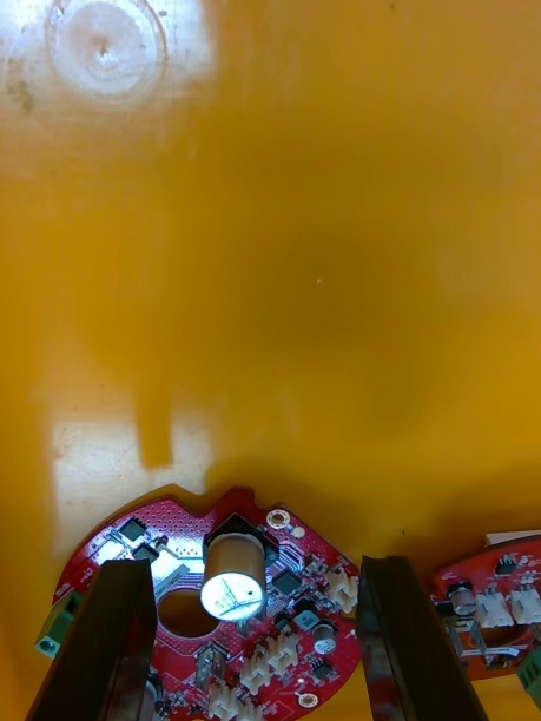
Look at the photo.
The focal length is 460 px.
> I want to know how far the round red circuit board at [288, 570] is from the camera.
roughly 129 mm
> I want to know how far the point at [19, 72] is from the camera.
roughly 81 mm
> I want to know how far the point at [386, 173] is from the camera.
roughly 97 mm
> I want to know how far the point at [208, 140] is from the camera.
roughly 90 mm
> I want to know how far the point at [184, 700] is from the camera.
roughly 147 mm
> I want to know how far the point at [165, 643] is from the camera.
roughly 139 mm
